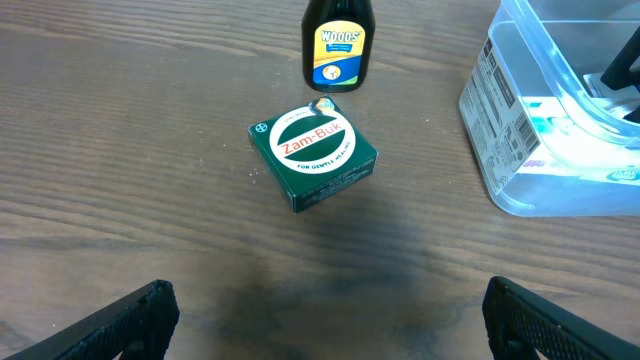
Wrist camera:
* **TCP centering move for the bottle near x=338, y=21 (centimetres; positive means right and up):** [1.1, 7.2]
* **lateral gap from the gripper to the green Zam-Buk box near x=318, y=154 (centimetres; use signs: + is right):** -0.2
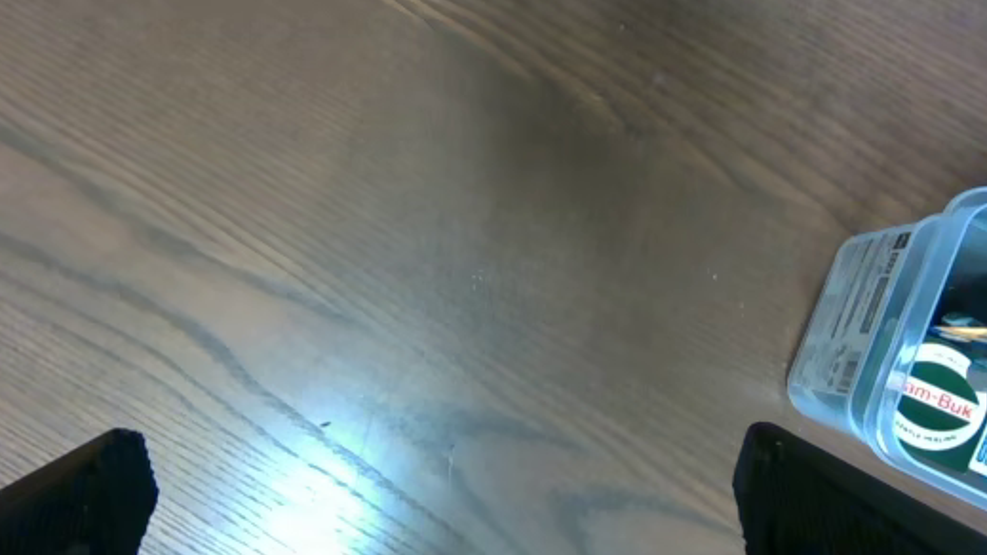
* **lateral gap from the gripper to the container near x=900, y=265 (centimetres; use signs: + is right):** 22.9
